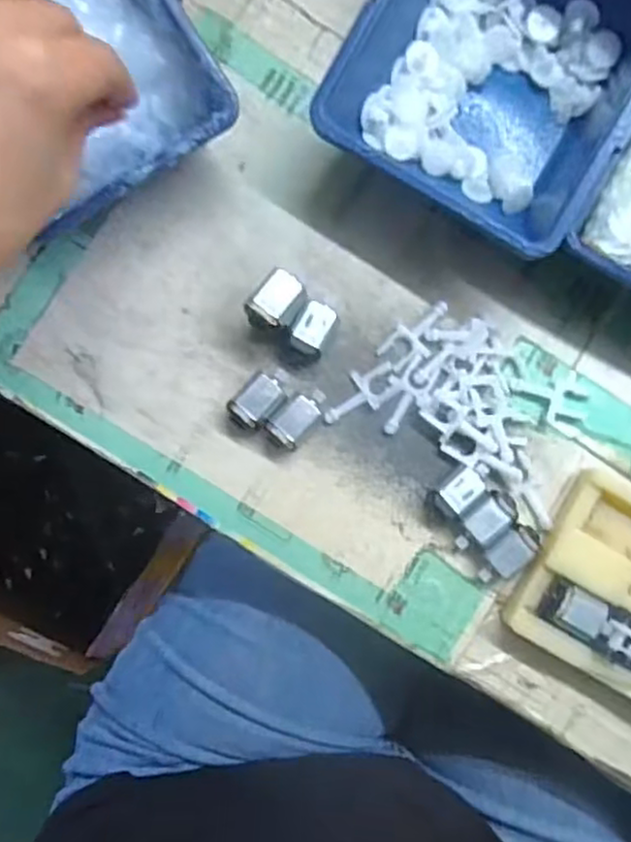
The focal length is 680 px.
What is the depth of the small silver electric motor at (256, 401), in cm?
32.7
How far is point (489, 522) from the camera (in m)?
0.325
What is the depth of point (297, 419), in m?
0.321
